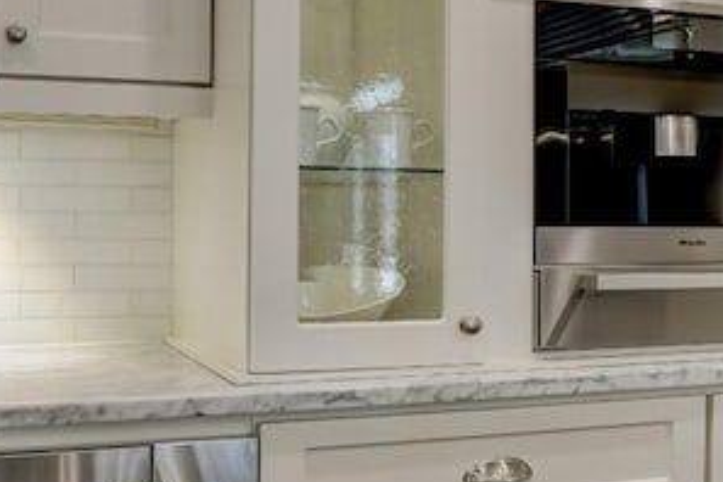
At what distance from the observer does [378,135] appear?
2034 millimetres

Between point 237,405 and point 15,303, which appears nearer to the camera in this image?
point 237,405

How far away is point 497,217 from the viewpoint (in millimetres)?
2075

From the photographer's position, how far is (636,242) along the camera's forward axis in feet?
7.03

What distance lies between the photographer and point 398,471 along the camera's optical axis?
6.14ft

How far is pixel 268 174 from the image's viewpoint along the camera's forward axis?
1.91 metres

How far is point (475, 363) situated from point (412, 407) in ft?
0.64

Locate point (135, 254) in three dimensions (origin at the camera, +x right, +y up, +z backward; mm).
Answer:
(-431, -27, -2409)

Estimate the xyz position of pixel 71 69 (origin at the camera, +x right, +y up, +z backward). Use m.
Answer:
(-0.46, 0.28, -2.05)

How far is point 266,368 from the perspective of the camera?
6.21ft

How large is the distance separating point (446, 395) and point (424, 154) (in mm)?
417

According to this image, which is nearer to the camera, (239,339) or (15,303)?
(239,339)

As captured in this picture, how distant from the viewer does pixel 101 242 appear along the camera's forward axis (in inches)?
94.1

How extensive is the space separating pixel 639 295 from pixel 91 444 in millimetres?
960

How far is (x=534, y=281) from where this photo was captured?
2089mm

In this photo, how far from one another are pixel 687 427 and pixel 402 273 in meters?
0.55

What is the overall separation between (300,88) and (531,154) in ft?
1.39

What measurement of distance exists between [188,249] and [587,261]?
736 mm

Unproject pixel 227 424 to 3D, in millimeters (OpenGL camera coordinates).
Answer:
(-194, -269, -1803)

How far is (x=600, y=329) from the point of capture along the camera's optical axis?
2096 mm
